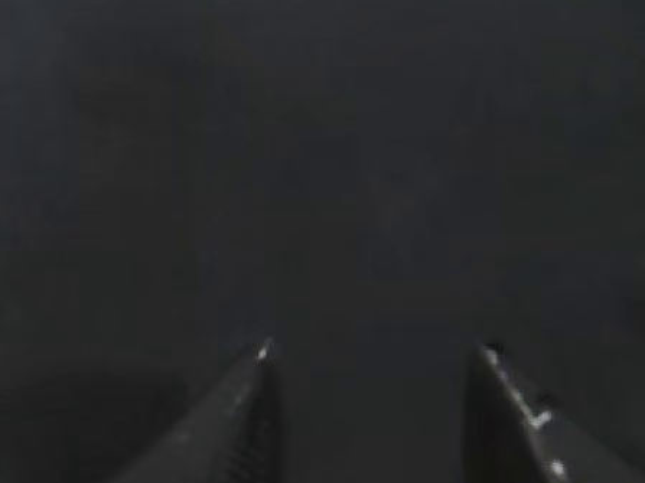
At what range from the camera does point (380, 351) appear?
0.289 m

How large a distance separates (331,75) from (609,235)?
0.519 feet

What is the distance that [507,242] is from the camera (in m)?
0.313

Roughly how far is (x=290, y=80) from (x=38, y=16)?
145 mm

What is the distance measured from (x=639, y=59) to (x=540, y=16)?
58mm

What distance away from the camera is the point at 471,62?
36.7 centimetres

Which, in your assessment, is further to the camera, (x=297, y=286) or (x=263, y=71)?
(x=263, y=71)

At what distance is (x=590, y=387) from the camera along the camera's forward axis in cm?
27.9

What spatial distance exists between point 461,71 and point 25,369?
0.807 feet

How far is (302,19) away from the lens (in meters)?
0.386

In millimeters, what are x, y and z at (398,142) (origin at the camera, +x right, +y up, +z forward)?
(37, 49, 343)

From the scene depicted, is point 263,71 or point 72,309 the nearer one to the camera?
point 72,309

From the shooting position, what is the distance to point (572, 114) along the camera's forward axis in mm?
349

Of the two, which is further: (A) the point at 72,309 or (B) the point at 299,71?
(B) the point at 299,71

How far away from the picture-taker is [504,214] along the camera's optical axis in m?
0.321

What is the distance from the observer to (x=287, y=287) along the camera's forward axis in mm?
304

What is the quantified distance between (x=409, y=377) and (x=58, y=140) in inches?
7.93

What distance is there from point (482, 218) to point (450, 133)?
5.0cm

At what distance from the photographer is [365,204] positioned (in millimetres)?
326

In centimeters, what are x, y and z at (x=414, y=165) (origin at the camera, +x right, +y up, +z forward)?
(4.4, 3.7, 33.6)

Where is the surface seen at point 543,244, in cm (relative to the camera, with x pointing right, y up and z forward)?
(9.8, -0.1, 31.3)
